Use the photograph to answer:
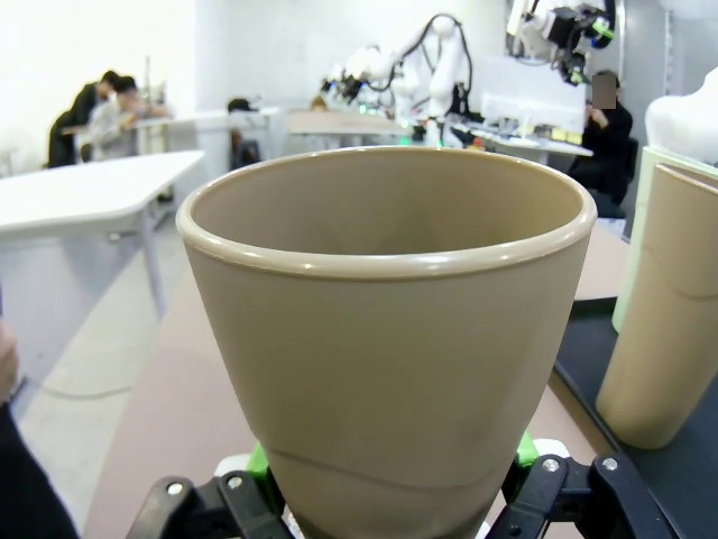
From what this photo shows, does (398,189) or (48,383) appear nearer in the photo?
(398,189)

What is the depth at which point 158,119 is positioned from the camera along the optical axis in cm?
257.6

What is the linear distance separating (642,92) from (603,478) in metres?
3.846

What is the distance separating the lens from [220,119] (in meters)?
2.723

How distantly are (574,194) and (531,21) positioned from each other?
685 millimetres

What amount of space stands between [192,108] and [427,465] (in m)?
3.506

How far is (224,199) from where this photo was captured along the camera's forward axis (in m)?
0.095

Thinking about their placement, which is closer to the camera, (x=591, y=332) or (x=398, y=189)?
(x=398, y=189)

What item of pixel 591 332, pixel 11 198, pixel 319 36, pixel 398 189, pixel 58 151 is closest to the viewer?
pixel 398 189

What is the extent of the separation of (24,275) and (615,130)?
419.3 centimetres

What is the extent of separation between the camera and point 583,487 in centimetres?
8.1

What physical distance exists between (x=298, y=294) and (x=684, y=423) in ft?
0.968

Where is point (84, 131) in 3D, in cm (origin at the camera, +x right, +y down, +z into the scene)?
(-226.4, -119.7, 270.5)

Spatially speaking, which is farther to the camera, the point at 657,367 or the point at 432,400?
the point at 657,367

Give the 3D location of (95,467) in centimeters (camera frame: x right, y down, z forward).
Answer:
(-84.2, 61.0, 102.1)

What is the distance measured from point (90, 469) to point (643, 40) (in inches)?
175.49

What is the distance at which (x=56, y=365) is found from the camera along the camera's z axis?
142.6 cm

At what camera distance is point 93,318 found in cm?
177.8

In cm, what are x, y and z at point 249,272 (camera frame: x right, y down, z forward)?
(-1.5, -0.1, 5.5)

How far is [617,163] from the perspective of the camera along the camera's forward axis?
7.676ft

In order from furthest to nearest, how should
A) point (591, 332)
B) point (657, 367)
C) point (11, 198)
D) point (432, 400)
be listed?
point (11, 198) → point (591, 332) → point (657, 367) → point (432, 400)

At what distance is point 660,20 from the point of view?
2.202 metres

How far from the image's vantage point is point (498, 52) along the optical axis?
418.1 centimetres
